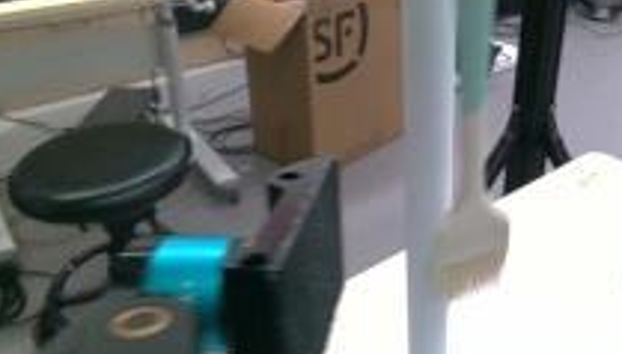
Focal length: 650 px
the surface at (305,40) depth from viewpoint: 177 cm
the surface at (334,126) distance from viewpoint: 196 cm
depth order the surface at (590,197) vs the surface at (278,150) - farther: the surface at (278,150)
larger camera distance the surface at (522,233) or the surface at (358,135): the surface at (358,135)
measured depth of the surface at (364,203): 192 cm
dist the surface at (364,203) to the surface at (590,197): 123 cm
